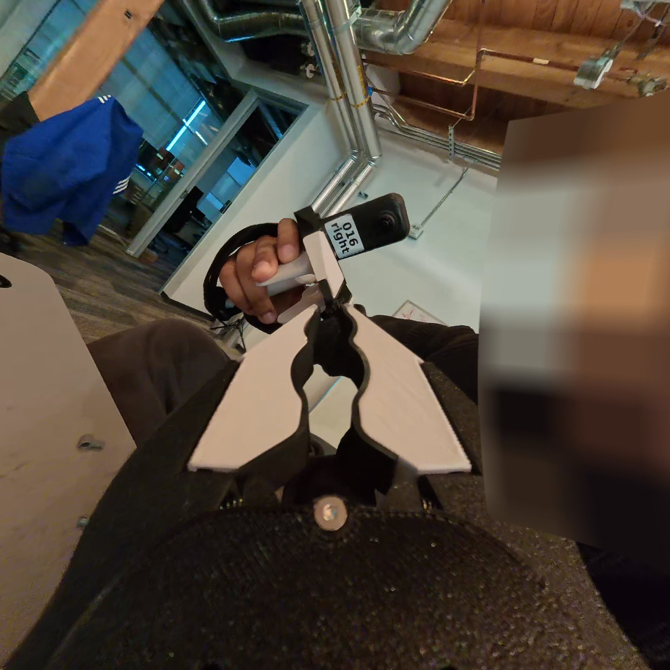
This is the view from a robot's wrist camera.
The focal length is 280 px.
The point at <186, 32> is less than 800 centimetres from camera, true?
Yes.
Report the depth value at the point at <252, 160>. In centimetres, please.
431 centimetres, roughly.
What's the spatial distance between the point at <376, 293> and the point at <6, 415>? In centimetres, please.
The distance is about 264 centimetres.
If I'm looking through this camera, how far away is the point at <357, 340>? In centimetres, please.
Close to 11 centimetres.
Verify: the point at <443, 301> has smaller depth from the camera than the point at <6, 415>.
No.
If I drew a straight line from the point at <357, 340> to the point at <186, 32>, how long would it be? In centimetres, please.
Somewhere around 583 centimetres.
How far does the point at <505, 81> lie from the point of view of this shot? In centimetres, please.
About 187 centimetres from the camera.
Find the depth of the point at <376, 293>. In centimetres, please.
Around 272 centimetres.
